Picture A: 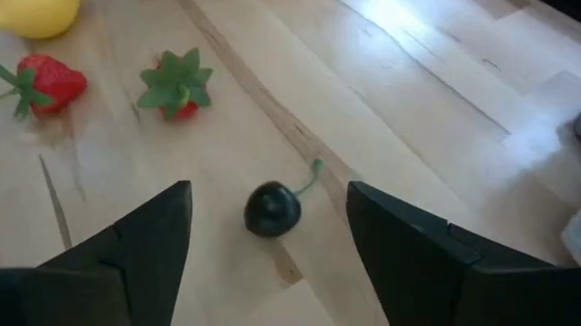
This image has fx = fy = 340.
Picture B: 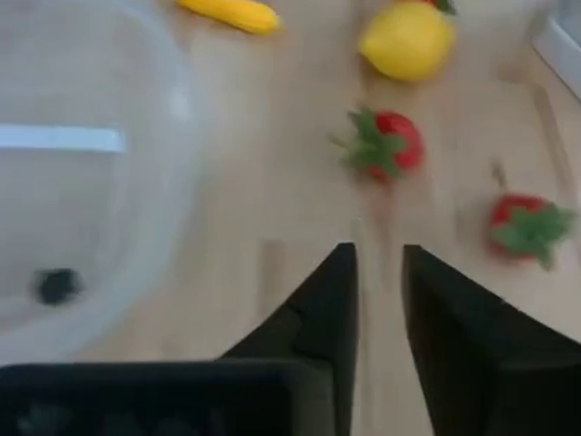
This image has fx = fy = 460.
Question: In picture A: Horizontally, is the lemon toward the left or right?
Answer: Left.

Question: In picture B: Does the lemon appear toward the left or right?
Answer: Right.

